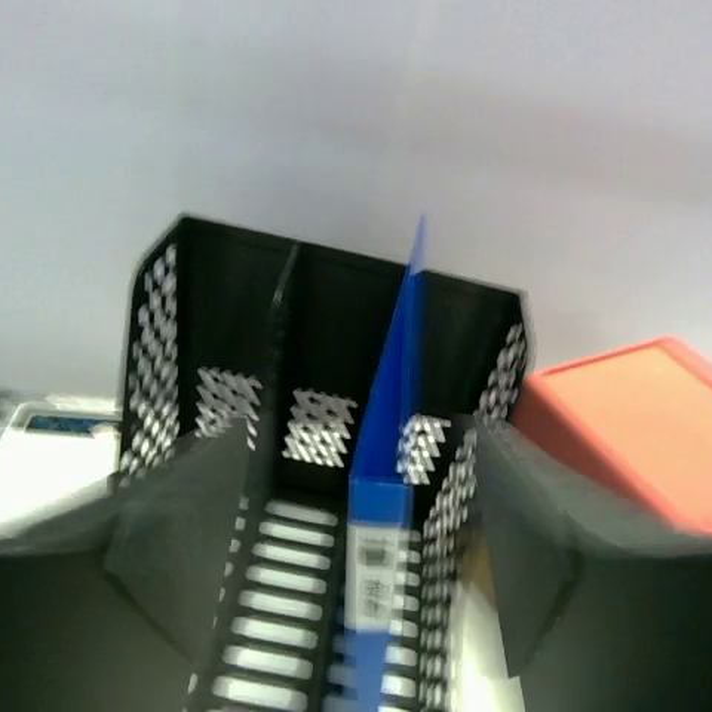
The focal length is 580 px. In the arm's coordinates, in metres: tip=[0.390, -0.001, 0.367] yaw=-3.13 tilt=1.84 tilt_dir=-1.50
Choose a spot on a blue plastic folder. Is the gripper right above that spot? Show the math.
Blue plastic folder: at (380, 496)
Spot straight below the gripper: (287, 698)
Offset right in the picture ≈ 0.017 m
Offset up in the picture ≈ 0.029 m
Picture right, in the arm's axes = (cos(yaw), sin(yaw)) = (cos(-3.13), sin(-3.13)) = (-1.000, -0.012)
Picture up, in the arm's axes = (-sin(yaw), cos(yaw)) = (0.012, -1.000)
Move = offset right · picture right + offset up · picture up = 0.017 · (-1.000, -0.012) + 0.029 · (0.012, -1.000) = (-0.017, -0.029) m
New position = tip + move = (0.390, -0.001) + (-0.017, -0.029) = (0.373, -0.030) m
Length of the move = √((-0.017)² + (-0.029)²) = 0.034 m
Lined up (within 0.02 m)? 0.034 ≥ 0.02, so no
